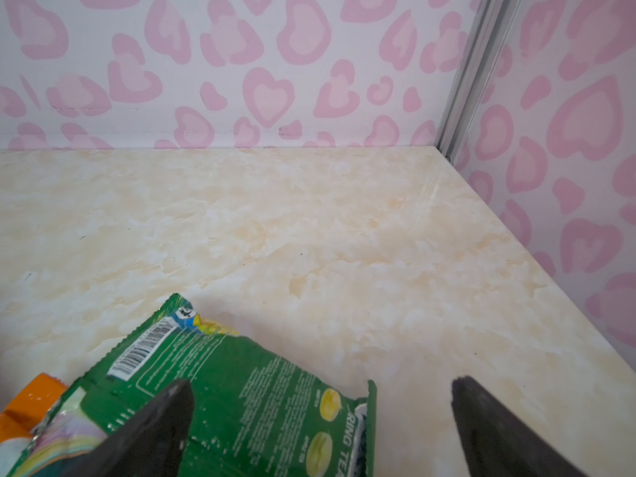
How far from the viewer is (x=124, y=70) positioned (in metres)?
0.35

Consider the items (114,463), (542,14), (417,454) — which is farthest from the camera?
(542,14)

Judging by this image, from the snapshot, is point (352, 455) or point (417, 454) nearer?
point (352, 455)

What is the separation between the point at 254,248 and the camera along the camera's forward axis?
260mm

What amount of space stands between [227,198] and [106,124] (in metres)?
0.24

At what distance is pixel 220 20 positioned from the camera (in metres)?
0.34

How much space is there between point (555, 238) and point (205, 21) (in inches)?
19.05

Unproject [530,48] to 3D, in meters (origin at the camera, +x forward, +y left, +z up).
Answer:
(0.327, -0.259, 0.217)

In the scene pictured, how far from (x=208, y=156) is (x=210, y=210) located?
118mm

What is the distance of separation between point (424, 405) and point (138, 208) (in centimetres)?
31.7

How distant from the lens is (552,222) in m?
0.31

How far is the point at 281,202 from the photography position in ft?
1.02

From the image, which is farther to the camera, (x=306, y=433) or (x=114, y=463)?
(x=306, y=433)

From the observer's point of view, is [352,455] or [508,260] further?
[508,260]

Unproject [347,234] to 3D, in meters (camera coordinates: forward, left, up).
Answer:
(0.280, -0.031, 0.004)

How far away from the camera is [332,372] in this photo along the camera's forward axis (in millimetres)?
183

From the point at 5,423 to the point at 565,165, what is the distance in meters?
0.48

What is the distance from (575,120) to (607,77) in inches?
1.54

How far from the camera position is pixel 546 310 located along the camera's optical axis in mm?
227

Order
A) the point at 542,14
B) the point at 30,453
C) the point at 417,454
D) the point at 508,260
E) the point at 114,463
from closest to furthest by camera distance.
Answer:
the point at 114,463 → the point at 30,453 → the point at 417,454 → the point at 508,260 → the point at 542,14

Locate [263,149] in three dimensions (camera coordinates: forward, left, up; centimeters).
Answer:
(39.8, 8.0, 12.2)

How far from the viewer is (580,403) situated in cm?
17.7

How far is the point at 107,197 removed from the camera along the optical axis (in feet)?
0.99
